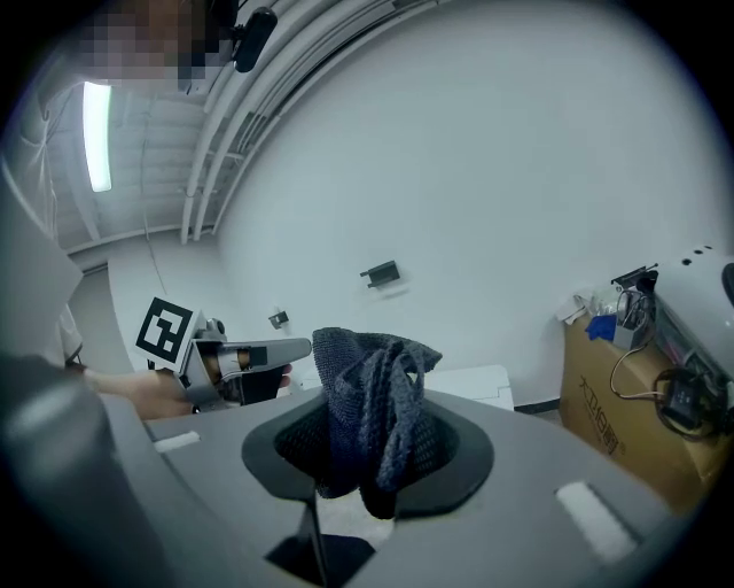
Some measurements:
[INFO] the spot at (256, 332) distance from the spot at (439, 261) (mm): 2277
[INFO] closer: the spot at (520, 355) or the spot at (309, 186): spot at (520, 355)
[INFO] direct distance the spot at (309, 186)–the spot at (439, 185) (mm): 832
